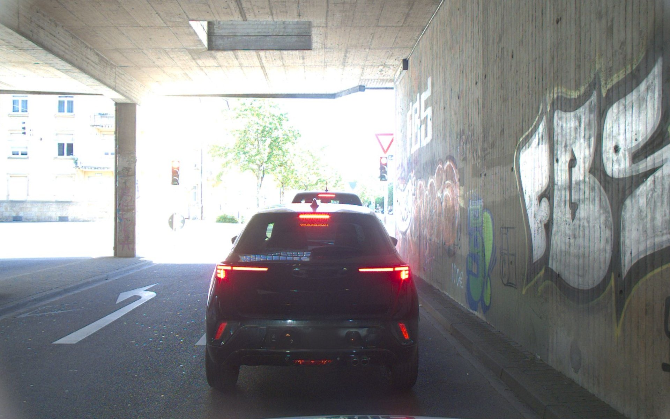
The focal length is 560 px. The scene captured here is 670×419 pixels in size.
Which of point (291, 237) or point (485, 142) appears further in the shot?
point (485, 142)

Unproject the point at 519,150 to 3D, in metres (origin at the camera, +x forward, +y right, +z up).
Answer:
(6.22, 1.98, 0.59)

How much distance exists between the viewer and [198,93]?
1713 centimetres

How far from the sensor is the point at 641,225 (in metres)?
3.90

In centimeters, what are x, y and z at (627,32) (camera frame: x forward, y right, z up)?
(404, 206, 118)

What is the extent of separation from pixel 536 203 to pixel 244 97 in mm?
13156

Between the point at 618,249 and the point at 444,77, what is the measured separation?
625 centimetres

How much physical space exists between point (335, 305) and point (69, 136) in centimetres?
4882

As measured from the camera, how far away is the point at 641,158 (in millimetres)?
3915

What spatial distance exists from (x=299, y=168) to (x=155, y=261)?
1864 inches

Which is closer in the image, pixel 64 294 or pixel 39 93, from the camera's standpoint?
pixel 64 294

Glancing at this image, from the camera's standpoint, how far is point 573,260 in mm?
4916

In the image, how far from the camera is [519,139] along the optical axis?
20.4 feet

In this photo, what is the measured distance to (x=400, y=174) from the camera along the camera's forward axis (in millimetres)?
15074

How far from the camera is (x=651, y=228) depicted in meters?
3.78

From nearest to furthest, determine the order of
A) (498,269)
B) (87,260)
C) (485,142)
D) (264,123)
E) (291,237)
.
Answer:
(291,237)
(498,269)
(485,142)
(87,260)
(264,123)

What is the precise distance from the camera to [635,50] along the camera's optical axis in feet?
13.0

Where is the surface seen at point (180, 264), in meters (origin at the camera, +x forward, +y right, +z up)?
(14.72, -4.18, -1.46)

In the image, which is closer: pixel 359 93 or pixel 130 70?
pixel 130 70

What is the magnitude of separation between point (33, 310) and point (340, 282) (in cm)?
587

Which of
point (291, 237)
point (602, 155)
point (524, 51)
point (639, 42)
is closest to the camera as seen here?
point (639, 42)

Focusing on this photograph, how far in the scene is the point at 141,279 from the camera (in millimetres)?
11689

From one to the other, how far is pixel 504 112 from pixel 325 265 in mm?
3546
